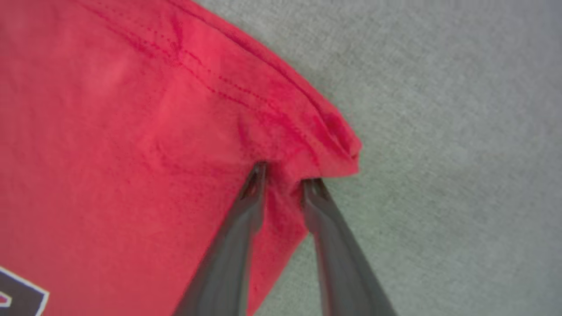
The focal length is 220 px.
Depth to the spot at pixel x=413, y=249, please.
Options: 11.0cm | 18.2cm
11.0cm
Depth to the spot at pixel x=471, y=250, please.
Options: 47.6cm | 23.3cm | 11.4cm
11.4cm
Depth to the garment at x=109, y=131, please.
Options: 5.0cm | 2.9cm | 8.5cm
8.5cm
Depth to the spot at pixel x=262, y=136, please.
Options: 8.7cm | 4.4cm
8.7cm
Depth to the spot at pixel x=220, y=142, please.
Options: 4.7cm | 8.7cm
8.7cm
